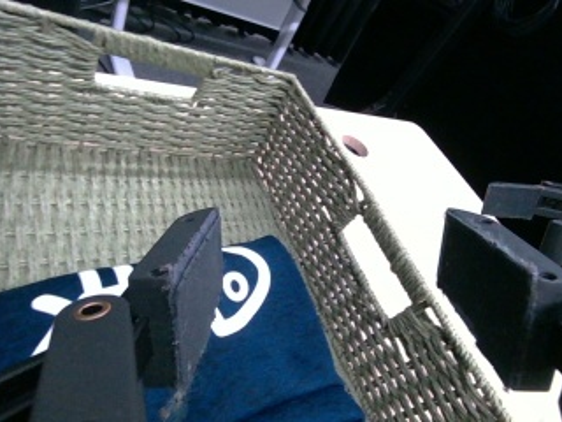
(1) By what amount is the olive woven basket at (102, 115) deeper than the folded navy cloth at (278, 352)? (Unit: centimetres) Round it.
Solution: 7
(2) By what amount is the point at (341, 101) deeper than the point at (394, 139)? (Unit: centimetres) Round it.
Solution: 114
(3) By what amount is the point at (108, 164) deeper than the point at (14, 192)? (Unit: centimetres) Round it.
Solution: 6
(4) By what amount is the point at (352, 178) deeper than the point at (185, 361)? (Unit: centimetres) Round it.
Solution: 23
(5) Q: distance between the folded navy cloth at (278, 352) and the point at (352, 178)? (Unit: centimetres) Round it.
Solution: 14
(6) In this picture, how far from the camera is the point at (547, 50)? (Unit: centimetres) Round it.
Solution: 126
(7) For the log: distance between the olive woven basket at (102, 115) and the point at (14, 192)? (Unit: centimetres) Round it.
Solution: 9
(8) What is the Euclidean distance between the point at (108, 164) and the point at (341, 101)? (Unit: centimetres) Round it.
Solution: 161
